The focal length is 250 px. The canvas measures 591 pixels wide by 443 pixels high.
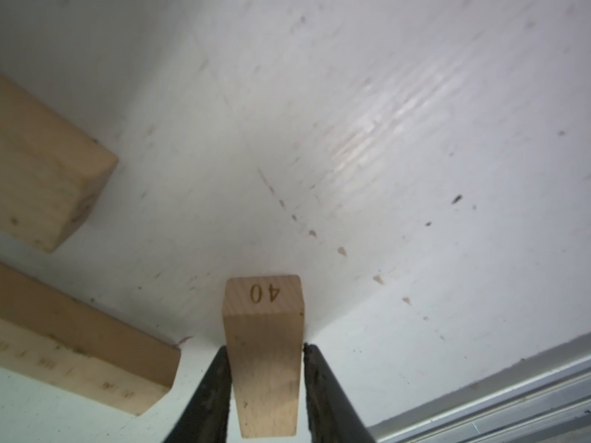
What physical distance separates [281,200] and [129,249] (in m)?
0.048

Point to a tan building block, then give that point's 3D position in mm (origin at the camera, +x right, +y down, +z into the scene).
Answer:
[262,307], at (-10, 24, 73)

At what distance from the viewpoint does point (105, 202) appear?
2.44 inches

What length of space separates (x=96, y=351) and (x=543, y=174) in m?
0.138

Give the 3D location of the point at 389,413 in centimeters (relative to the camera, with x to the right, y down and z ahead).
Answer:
(4.9, 9.5, 13.7)

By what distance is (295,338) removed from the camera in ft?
0.256

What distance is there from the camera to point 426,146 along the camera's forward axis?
0.064 metres

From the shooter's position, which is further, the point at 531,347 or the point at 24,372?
the point at 531,347

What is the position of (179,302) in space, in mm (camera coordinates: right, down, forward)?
(-41, 27, 84)

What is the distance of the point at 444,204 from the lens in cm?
7.4

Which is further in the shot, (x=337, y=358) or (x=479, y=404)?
(x=479, y=404)

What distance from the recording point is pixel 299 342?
7.9cm

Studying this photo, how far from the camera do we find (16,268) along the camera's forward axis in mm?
70

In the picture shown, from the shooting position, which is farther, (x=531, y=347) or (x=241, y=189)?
(x=531, y=347)

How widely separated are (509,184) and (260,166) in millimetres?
67

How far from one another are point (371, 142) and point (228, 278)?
0.057 m

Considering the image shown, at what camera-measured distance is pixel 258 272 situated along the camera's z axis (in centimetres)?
8.0

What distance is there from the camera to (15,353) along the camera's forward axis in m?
0.068
